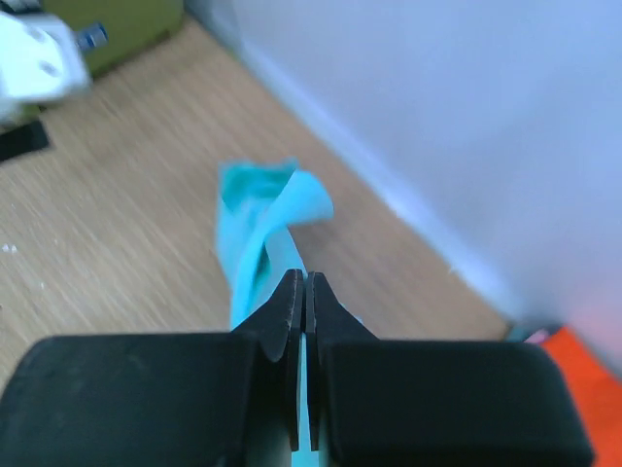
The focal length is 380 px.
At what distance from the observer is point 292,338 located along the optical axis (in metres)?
0.08

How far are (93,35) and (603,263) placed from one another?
2.291 ft

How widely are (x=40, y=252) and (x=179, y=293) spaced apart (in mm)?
193

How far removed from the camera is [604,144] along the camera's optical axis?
323mm

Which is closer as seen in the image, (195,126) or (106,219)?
(106,219)

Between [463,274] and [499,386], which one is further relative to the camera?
[463,274]

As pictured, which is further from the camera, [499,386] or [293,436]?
[293,436]

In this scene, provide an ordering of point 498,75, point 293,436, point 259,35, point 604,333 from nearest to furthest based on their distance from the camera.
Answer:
point 293,436, point 498,75, point 604,333, point 259,35

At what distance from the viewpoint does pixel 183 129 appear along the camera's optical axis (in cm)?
58.7

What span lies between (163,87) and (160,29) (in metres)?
0.09

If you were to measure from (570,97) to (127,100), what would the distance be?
584 mm

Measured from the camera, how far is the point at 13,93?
22.0cm

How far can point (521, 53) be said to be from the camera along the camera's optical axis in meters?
0.33

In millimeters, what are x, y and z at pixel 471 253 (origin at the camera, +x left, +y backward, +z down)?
(-238, -566, 30)

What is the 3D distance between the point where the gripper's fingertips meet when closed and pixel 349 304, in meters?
0.40

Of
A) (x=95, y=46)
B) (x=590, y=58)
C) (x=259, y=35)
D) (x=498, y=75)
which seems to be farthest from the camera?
(x=259, y=35)

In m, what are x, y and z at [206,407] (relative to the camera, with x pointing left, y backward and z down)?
(0.009, -0.031, 0.014)

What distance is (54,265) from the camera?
49.9 centimetres

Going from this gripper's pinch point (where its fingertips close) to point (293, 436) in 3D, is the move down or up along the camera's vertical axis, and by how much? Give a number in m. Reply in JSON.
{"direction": "down", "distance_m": 0.023}

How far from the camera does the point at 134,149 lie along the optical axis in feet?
1.86

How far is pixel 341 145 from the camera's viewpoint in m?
0.62

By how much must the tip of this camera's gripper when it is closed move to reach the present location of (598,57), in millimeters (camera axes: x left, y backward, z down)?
(-220, -137, -151)

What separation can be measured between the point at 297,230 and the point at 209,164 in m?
0.17

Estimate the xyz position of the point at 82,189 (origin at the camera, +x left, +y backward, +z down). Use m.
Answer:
(0.328, -0.537, -0.062)

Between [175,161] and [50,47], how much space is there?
352 mm

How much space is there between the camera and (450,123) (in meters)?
0.43

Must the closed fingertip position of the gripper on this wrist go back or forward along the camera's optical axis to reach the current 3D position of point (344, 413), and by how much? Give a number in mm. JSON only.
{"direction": "back", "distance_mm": 116}
